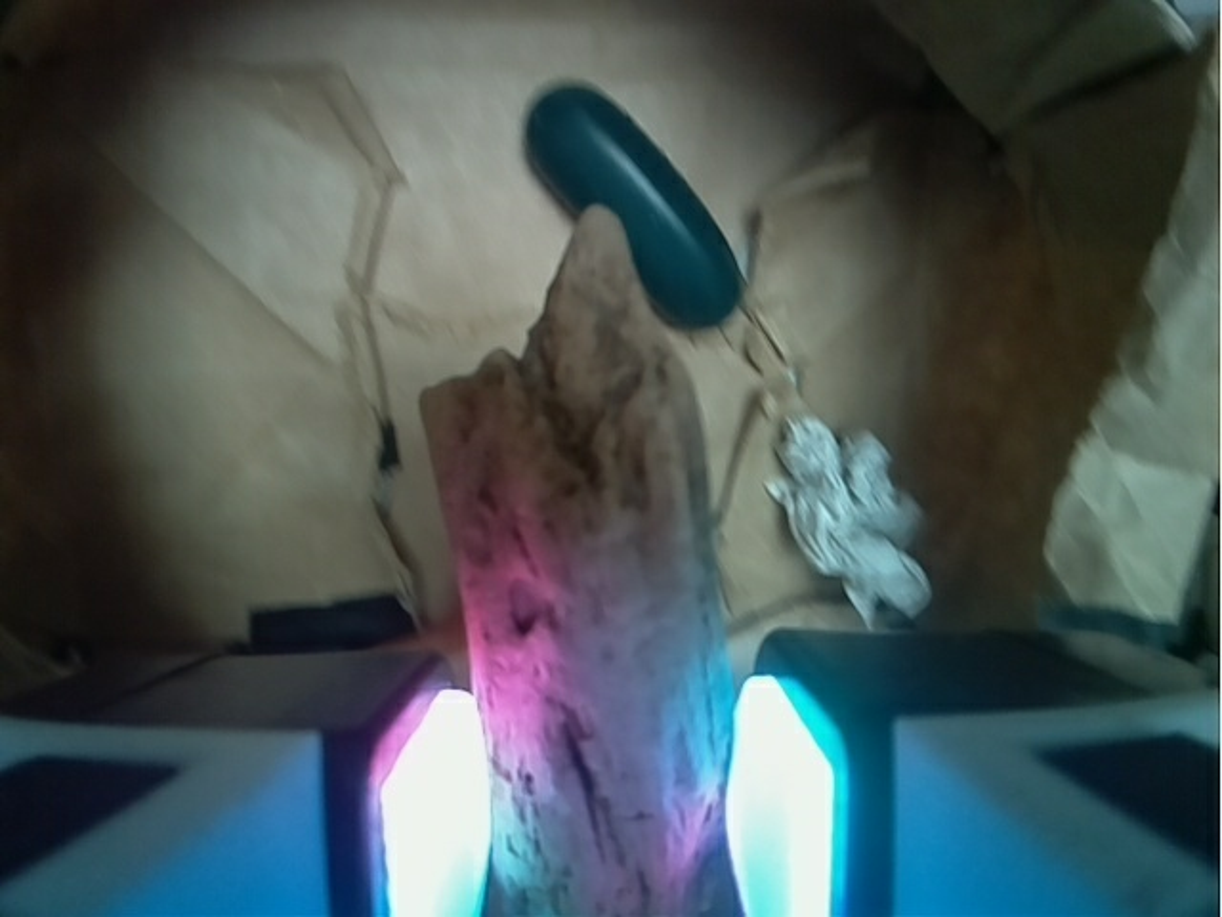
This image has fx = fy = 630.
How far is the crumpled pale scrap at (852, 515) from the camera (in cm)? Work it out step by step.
Actual size ≈ 6.2 cm
Endpoints: (797, 417), (909, 617)
Size in the image = √((909 − 797)² + (617 − 417)²) = 229 px
Depth = focal length × actual size ÷ size in the image = 630 × 6.2 ÷ 229 = 17.1 cm
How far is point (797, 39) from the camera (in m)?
0.16
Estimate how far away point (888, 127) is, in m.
0.17
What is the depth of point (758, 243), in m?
0.17
